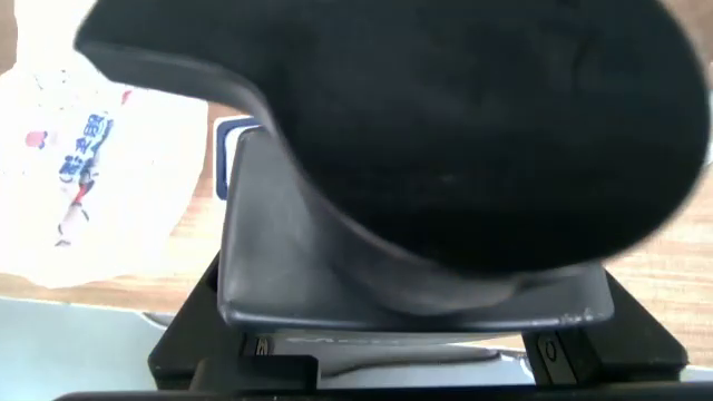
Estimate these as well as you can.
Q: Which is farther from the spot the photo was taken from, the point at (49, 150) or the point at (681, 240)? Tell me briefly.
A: the point at (49, 150)
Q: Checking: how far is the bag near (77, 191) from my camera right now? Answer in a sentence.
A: That's 18.1 inches.
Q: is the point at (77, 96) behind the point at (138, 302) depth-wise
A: yes
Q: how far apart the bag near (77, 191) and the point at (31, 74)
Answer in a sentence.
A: I'd say 5.7 inches.
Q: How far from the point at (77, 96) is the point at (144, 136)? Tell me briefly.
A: Looks like 4.1 inches.
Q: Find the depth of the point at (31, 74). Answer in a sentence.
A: It's about 17.0 inches away.
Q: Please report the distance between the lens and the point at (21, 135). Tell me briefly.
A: About 17.0 inches from the camera.
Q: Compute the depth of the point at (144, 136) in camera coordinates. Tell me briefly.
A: About 18.3 inches.
